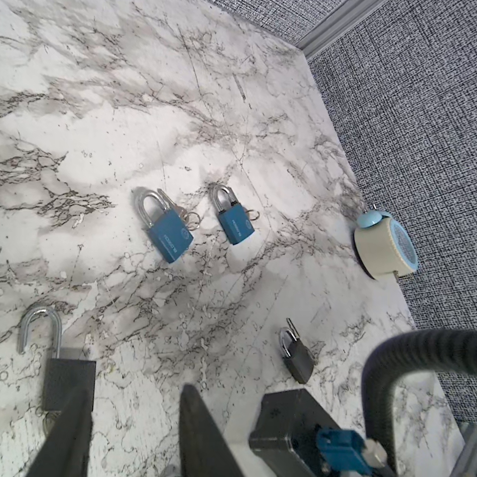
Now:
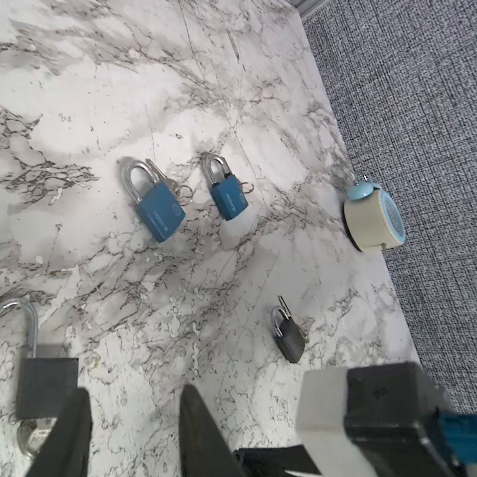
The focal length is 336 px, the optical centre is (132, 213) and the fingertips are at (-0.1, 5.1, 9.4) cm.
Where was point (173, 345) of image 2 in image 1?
[182, 357]
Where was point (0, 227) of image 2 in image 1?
[31, 246]
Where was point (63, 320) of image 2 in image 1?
[83, 328]
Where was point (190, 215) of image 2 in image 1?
[198, 240]
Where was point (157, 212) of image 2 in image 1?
[167, 236]
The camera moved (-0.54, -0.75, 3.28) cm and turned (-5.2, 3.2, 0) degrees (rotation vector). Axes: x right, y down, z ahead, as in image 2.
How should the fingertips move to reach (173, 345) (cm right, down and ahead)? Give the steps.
In image 1: (182, 357)
Lens distortion: small
Corrected for the turn = (182, 357) rotated by (5.2, -3.2, 0) degrees = (162, 321)
Shift in y = 321 - 345 = -24 px
Pixels from centre = 321 - 213 = 108 px
Depth = (focal length · move down - pixels from centre · move ahead) / shift = (336 · (-0.75) - 108 · 3.28) / (-24) = (-252 - 354.24) / (-24) = -606.24 / (-24) = 25.3 cm
Right of the camera ≈ 3.0 cm
Down from the camera ≈ 9.2 cm
Offset = (right, down, depth) - fingertips = (3.0, 9.2, 25.3) - (-0.1, 5.1, 9.4) = (3.1, 4.1, 15.9) cm
Would closing now pinch that exact spot? no
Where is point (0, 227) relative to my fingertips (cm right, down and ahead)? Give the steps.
In image 1: (31, 246)
Lens distortion: small
Corrected for the turn = (31, 246) rotated by (5.2, -3.2, 0) degrees = (11, 216)
Shift in x = 11 - 0 = 11 px
Pixels from centre = 11 - 132 = -121 px
Depth = (focal length · move right - pixels from centre · move ahead) / shift = (336 · (-0.54) - (-121) · 3.28) / 11 = (-181.44 - (-396.88)) / 11 = 215.44 / 11 = 19.6 cm
Right of the camera = (x - centre x) · depth / focal length = (0 - 132) · 19.6 / 336 = -7.7 cm
Down from the camera = (y - centre y) · depth / focal length = (227 - 213) · 19.6 / 336 = 0.8 cm
Offset = (right, down, depth) - fingertips = (-7.7, 0.8, 19.6) - (-0.1, 5.1, 9.4) = (-7.6, -4.3, 10.2) cm
Would closing now pinch that exact spot? no
